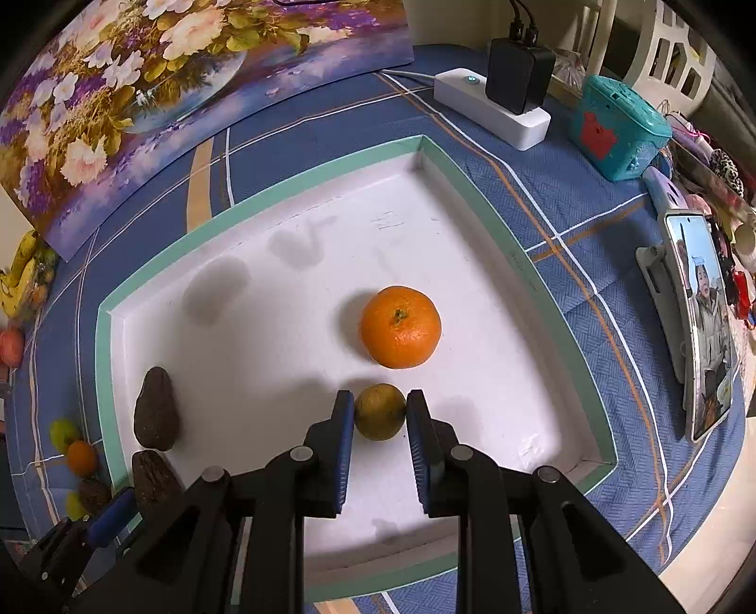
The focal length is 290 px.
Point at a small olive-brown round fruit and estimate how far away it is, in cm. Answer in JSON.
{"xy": [380, 410], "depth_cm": 12.0}
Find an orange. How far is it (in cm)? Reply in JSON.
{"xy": [400, 326], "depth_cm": 12.2}
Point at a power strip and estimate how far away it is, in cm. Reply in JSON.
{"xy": [491, 113], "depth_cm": 18.9}
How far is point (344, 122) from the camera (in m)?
0.222
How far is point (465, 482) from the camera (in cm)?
6.8
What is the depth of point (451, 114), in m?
0.216
